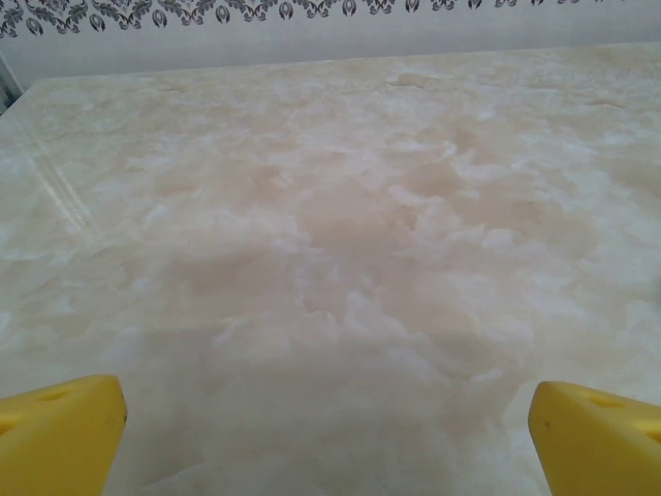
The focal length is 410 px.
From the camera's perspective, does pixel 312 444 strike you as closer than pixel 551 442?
No

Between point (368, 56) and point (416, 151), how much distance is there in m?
0.181

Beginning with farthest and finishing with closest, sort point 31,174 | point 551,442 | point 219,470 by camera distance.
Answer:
point 31,174, point 219,470, point 551,442

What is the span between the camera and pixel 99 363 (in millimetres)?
185

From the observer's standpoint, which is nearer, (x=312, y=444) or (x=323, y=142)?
(x=312, y=444)

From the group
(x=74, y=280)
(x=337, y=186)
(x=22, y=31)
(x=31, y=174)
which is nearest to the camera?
(x=74, y=280)

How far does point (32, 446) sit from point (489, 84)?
0.388m

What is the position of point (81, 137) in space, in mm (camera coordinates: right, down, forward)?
(-195, -91, 324)

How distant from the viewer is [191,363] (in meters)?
0.183

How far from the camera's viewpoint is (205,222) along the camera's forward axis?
247 millimetres

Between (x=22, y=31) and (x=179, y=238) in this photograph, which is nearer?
(x=179, y=238)

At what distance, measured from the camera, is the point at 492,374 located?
0.173 metres

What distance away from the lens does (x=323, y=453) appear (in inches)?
6.08

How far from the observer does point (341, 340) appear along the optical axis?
187mm

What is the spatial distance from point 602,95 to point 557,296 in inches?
9.05

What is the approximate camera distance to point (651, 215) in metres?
0.233

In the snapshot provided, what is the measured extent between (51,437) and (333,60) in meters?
0.400

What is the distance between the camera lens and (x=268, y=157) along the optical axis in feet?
0.952

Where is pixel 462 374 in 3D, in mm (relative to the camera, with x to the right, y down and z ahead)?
(59, 53, 173)

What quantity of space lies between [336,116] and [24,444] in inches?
11.94

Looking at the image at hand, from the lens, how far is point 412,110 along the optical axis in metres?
0.327

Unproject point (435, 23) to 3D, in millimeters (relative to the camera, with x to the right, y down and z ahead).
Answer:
(109, -222, 392)

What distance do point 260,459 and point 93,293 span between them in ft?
0.418
